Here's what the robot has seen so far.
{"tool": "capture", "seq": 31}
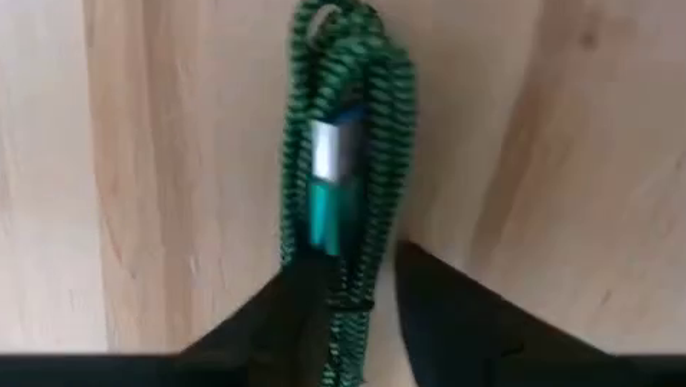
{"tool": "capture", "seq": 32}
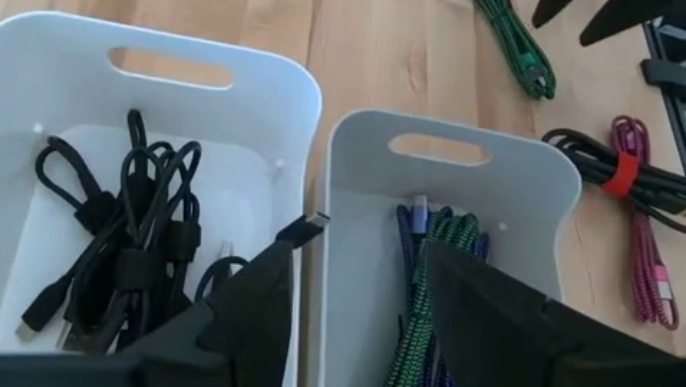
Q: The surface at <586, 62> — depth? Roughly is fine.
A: Estimated at 418 mm.
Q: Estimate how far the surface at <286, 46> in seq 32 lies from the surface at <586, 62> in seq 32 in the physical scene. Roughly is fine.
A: 274 mm or so.
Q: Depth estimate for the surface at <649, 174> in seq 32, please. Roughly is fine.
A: Somewhere near 335 mm.
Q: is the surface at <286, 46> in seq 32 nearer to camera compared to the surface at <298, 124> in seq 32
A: No.
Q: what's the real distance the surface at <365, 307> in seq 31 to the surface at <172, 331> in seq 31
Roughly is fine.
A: Around 57 mm.
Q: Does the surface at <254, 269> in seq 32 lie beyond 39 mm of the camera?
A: Yes.
